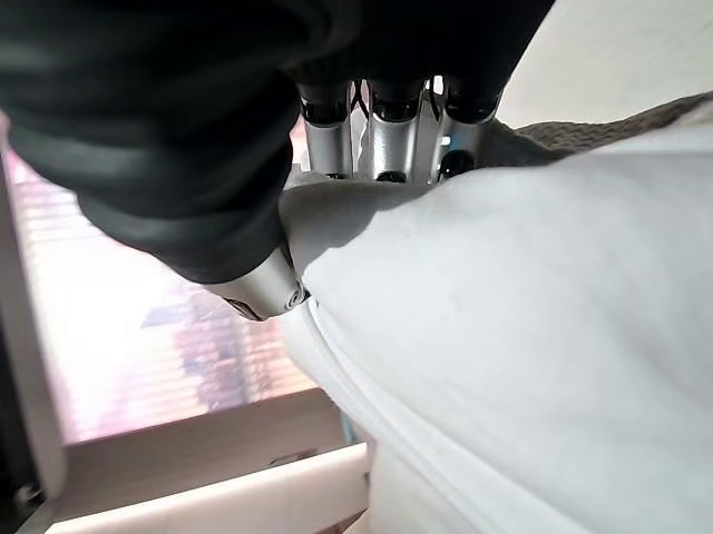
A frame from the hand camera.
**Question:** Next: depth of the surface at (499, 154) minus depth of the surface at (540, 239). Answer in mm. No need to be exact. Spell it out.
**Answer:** fifty-five millimetres

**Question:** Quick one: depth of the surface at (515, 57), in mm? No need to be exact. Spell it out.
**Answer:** eighty-four millimetres

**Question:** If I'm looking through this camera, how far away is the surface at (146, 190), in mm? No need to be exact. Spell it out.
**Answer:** sixty-three millimetres

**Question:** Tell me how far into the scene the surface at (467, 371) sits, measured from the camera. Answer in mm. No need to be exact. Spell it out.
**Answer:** eighty-one millimetres

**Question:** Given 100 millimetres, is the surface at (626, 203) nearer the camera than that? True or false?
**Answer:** true

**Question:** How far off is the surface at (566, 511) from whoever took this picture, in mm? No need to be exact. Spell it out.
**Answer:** seventy-seven millimetres

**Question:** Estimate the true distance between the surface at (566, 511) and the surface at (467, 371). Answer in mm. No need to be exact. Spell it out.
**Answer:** thirty-six millimetres

